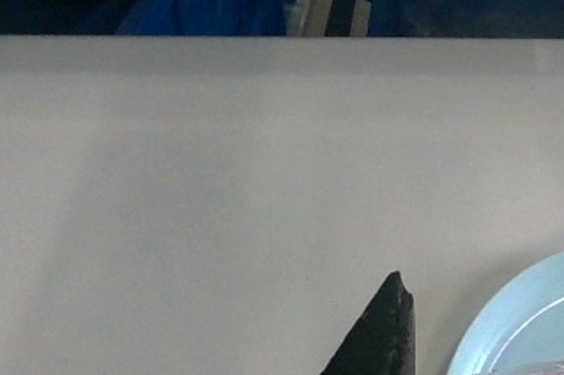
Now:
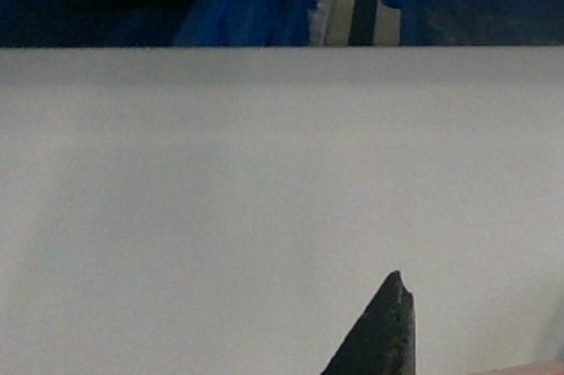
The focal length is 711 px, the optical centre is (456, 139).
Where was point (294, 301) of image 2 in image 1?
[201, 286]
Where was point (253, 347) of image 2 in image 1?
[157, 330]
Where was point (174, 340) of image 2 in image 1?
[79, 322]
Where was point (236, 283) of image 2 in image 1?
[146, 268]
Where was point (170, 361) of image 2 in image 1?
[73, 342]
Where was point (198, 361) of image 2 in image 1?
[101, 343]
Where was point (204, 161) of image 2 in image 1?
[128, 147]
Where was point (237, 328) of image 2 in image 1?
[143, 311]
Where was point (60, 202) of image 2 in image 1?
out of view
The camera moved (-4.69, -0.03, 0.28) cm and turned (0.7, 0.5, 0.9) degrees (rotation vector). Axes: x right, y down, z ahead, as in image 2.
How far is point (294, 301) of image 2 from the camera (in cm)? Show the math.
Same point in image 1: (201, 286)
Lens distortion: small
Without the rotation = (201, 286) rotated by (-0.7, -0.5, -0.9) degrees = (196, 300)
Parallax in x = 196 − 294 = -98 px
Pixels from centre = 196 − 456 = -260 px
Depth = (focal length × move right − pixels from centre × move ahead) ÷ parallax = (711 × (-4.69) − (-260) × 0.28) ÷ (-98) = (-3334.59 − (-72.8)) ÷ (-98) = -3261.79 ÷ (-98) = 33.3 cm
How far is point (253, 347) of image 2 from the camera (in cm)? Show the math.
Same point in image 1: (157, 330)
Lens distortion: small
Without the rotation = (157, 330) rotated by (-0.7, -0.5, -0.9) degrees = (152, 345)
Parallax in x = 152 − 253 = -101 px
Pixels from centre = 152 − 456 = -304 px
Depth = (focal length × move right − pixels from centre × move ahead) ÷ parallax = (711 × (-4.69) − (-304) × 0.28) ÷ (-101) = (-3334.59 − (-85.12)) ÷ (-101) = -3249.47 ÷ (-101) = 32.2 cm
